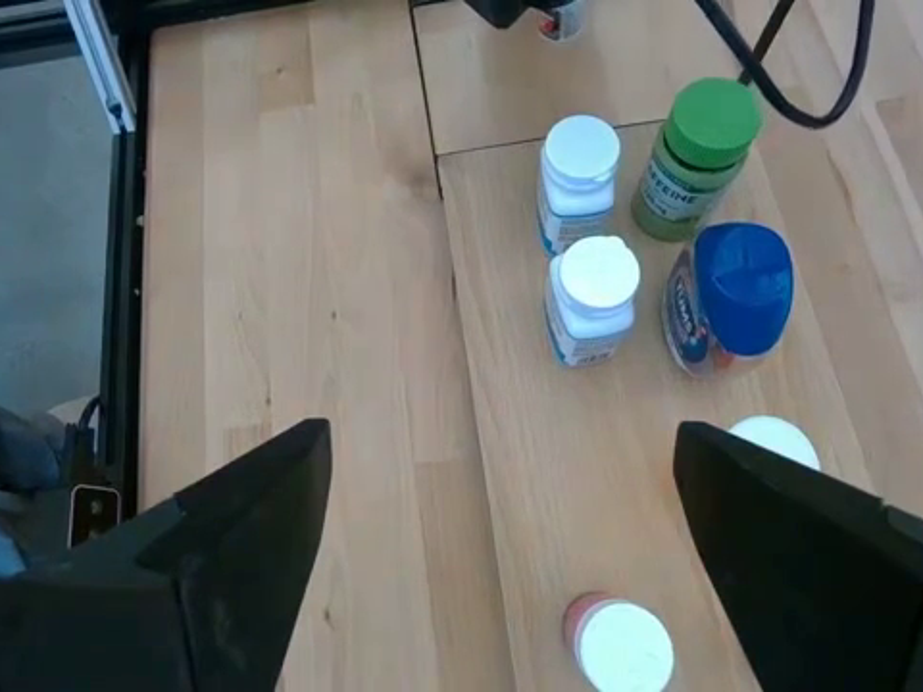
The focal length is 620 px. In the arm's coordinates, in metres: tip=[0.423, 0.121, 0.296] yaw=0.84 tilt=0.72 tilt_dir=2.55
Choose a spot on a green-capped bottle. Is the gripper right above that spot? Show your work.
Green-capped bottle: pixel (698, 156)
Spot straight below the gripper: (513, 536)
Error right in the image ≈ 0.102 m
Error up in the image ≈ 0.181 m
Image right, in the arm's axes = (cos(yaw), sin(yaw)) = (cos(0.84), sin(0.84)) = (0.667, 0.745)
Image up, in the arm's axes = (-sin(yaw), cos(yaw)) = (-0.745, 0.667)
Move = error right × image right + error up × image up = 0.102 × (0.667, 0.745) + 0.181 × (-0.745, 0.667) = (-0.067, 0.197) m
Target = tip + move = (0.423, 0.121) + (-0.067, 0.197) = (0.356, 0.318) m
Length of the move = √((-0.067)² + 0.197²) = 0.208 m
Lined up (within 0.02 m)? 0.208 ≥ 0.02, so no
